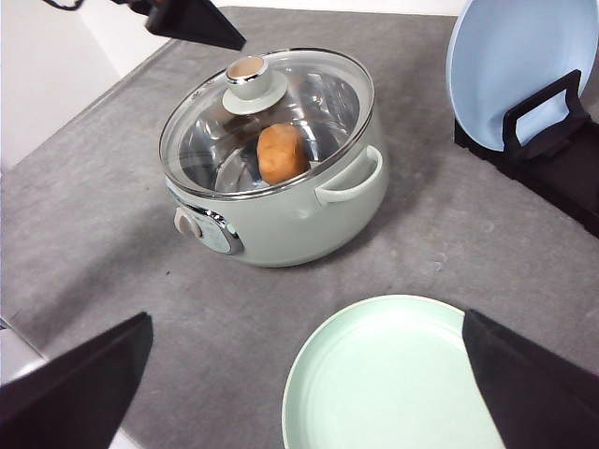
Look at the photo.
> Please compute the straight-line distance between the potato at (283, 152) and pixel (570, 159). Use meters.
0.321 m.
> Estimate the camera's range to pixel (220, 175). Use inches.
20.2 in.
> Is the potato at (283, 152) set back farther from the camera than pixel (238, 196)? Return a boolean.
True
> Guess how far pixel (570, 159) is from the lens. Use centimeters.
47.5 cm.
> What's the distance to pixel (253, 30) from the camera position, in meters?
0.898 m.
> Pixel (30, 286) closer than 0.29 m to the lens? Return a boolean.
False
